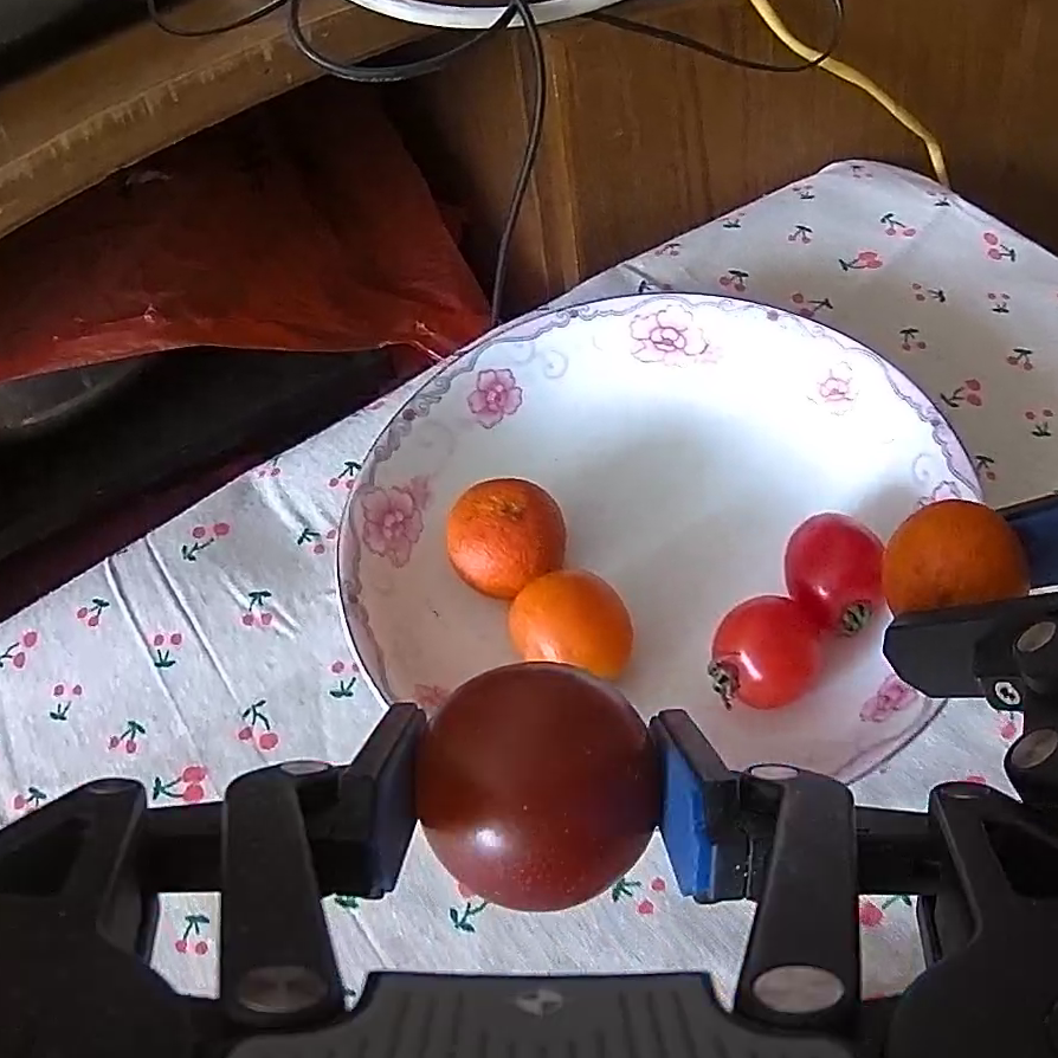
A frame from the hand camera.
For my lab report, what is the width of the red tomato located at (765, 653)? Roughly is fine. Answer in a sentence.
I'd put it at 3 cm.

So how far away from us is the mandarin located at (955, 552) in this picture? Roughly is fine. Tell me briefly.
15 cm from the camera.

From where this photo was taken, how far away is the small orange located at (567, 617)? Roughly is fine. Tell me briefly.
Somewhere near 22 cm.

In the actual world, the white floral plate located at (685, 430) is how far from the small orange located at (567, 617)? Roughly is fine. Tell me briefly.
10 cm

Which of the two, the white floral plate located at (685, 430) or the red tomato located at (765, 653), is further from the camera? Answer in a sentence.
That's the white floral plate.

